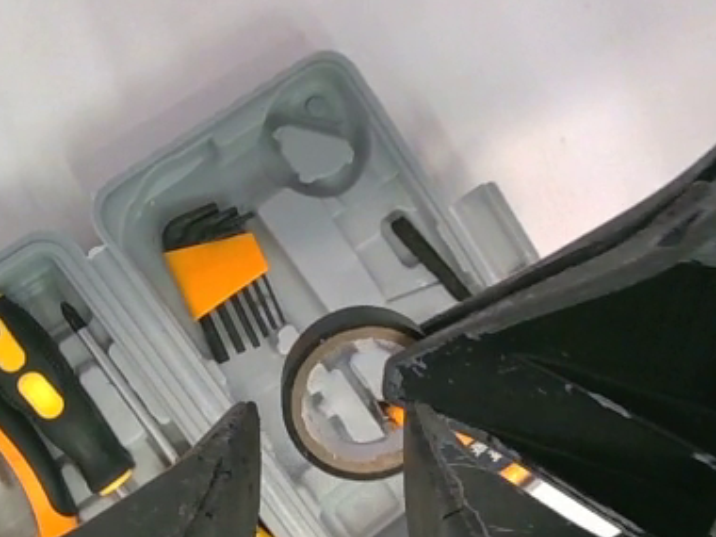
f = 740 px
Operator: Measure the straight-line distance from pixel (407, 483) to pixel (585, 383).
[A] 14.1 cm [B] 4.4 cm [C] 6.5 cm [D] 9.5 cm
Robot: B
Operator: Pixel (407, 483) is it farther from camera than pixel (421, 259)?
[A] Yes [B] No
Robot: B
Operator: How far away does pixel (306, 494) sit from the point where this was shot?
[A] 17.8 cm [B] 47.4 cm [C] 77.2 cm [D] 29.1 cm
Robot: D
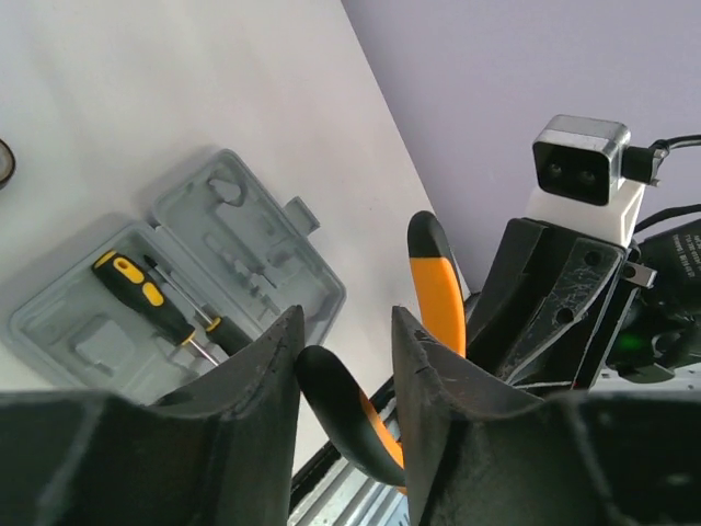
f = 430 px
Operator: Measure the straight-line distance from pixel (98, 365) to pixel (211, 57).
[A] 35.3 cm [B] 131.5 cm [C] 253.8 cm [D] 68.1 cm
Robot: A
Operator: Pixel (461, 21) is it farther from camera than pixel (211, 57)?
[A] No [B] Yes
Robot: B
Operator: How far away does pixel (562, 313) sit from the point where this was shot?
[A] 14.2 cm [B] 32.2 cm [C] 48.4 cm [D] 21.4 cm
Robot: D
